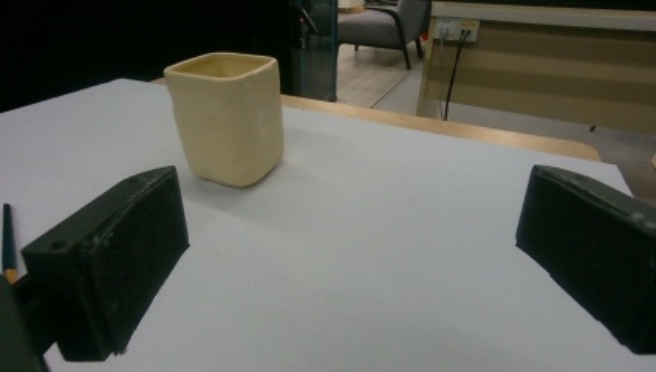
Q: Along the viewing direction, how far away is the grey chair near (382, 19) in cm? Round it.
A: 325
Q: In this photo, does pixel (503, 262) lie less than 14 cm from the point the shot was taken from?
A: Nope
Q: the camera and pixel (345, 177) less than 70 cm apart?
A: Yep
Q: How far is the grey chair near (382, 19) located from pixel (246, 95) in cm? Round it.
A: 339
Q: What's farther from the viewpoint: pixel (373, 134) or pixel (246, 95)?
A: pixel (373, 134)
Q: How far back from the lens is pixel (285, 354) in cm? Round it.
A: 20
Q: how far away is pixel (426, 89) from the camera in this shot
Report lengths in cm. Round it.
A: 160
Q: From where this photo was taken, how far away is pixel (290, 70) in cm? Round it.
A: 165
